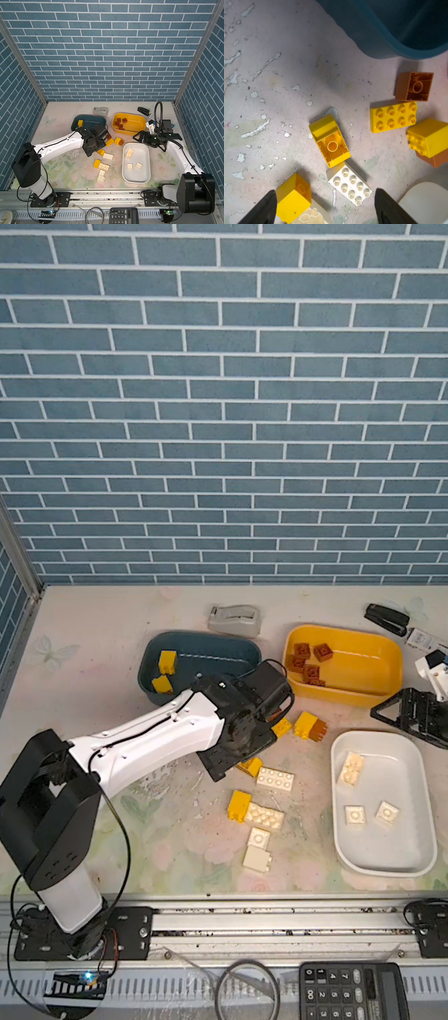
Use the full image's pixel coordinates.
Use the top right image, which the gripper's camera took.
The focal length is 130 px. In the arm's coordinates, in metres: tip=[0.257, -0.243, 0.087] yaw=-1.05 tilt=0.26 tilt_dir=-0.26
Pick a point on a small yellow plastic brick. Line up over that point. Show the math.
Small yellow plastic brick: pixel (293, 198)
Spot straight below the gripper: (313, 142)
Error right in the image ≈ -0.028 m
Error up in the image ≈ -0.052 m
Image right, in the arm's axes = (cos(yaw), sin(yaw)) = (cos(-1.05), sin(-1.05)) = (0.498, -0.867)
Image up, in the arm's axes = (-sin(yaw), cos(yaw)) = (0.867, 0.498)
Move = error right * image right + error up * image up = -0.028 * (0.498, -0.867) + (-0.052) * (0.867, 0.498) = (-0.059, -0.002) m
Goal = tip + move = (0.257, -0.243) + (-0.059, -0.002) = (0.198, -0.245) m
Distance to move = sqrt((-0.059)^2 + (-0.002)^2) = 0.059 m
Lined up already (within 0.02 m)? 0.059 >= 0.02, so no
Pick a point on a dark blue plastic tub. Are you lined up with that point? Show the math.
Dark blue plastic tub: pixel (383, 38)
Spot straight below the gripper: (313, 142)
Error right in the image ≈ 0.047 m
Error up in the image ≈ 0.102 m
Image right, in the arm's axes = (cos(yaw), sin(yaw)) = (cos(-1.05), sin(-1.05)) = (0.498, -0.867)
Image up, in the arm's axes = (-sin(yaw), cos(yaw)) = (0.867, 0.498)
Move = error right * image right + error up * image up = 0.047 * (0.498, -0.867) + 0.102 * (0.867, 0.498) = (0.112, 0.010) m
Goal = tip + move = (0.257, -0.243) + (0.112, 0.010) = (0.369, -0.233) m
Distance to move = sqrt(0.112^2 + 0.010^2) = 0.112 m
Lined up (within 0.02 m)? 0.112 >= 0.02, so no
